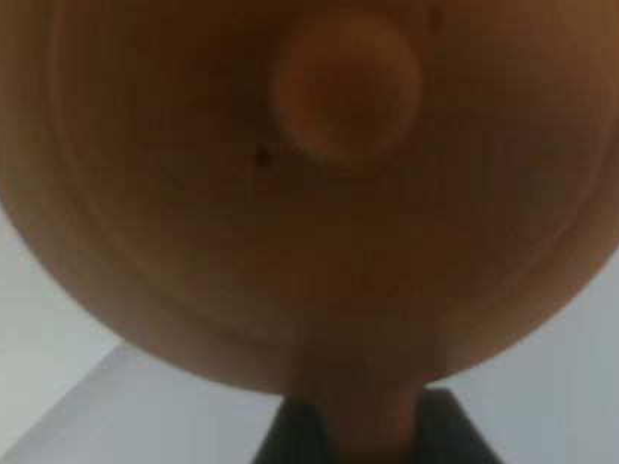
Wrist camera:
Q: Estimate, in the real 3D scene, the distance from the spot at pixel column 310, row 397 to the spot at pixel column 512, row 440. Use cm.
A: Approximately 46.2 centimeters.
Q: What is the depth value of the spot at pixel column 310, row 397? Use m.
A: Approximately 0.115 meters.
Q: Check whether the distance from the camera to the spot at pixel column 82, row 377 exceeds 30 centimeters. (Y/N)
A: Y.
